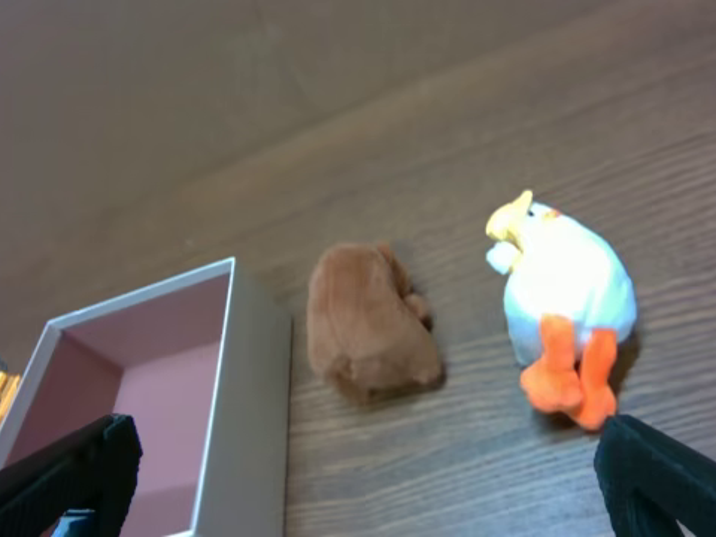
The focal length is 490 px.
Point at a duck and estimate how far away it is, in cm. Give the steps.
Pixel: (569, 288)
Endpoints: (507, 324), (632, 291)
Span in the image = sqrt((632 - 507)**2 + (324 - 291)**2) = 129 px
Actual span ~ 7.2 cm
Depth = focal length * actual span / span in the image = 490 * 7.2 / 129 = 27.3 cm
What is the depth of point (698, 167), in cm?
36.3
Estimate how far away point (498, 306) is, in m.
0.36
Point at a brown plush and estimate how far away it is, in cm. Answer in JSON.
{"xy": [373, 355], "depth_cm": 30.1}
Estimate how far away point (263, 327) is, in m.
0.37
